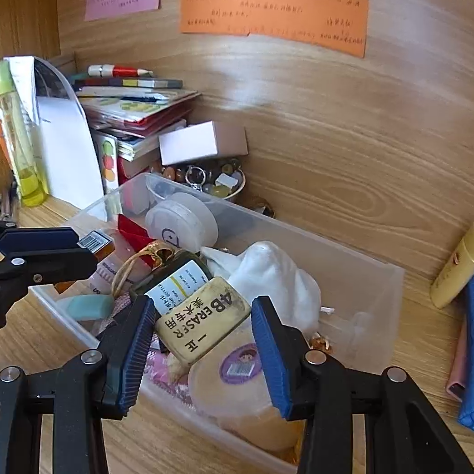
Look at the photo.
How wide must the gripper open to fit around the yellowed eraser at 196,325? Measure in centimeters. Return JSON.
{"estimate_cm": 2.4}
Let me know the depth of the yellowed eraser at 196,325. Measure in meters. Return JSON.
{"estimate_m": 0.117}
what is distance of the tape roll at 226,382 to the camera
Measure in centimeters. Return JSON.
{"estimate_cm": 13.0}
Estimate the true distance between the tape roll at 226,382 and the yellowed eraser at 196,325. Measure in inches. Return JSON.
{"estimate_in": 1.6}
